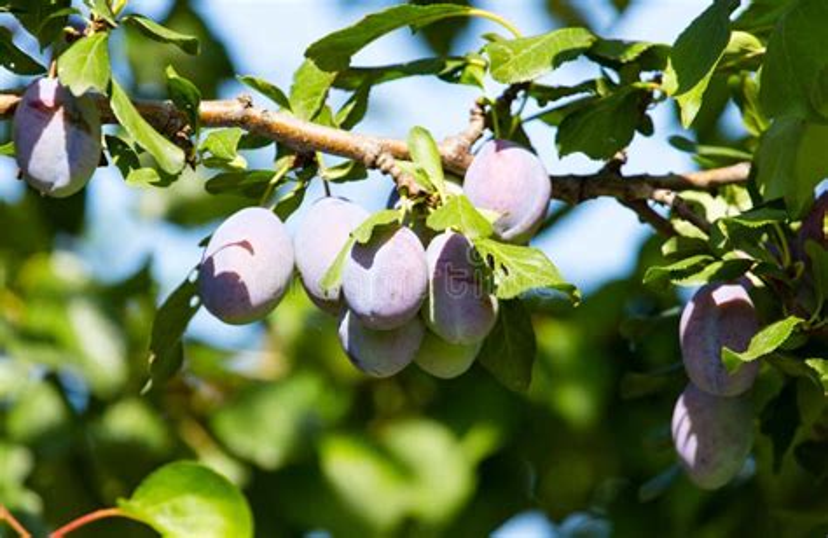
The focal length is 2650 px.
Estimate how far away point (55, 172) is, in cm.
93.3
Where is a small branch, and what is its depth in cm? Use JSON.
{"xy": [467, 135], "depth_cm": 102.1}
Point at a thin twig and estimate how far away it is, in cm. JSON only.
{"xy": [682, 208], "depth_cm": 101.3}
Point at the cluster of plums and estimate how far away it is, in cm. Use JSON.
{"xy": [381, 269], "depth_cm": 93.5}
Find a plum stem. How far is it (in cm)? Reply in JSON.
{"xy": [276, 180], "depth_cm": 100.7}
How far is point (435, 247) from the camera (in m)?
0.958
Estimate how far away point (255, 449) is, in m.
1.374
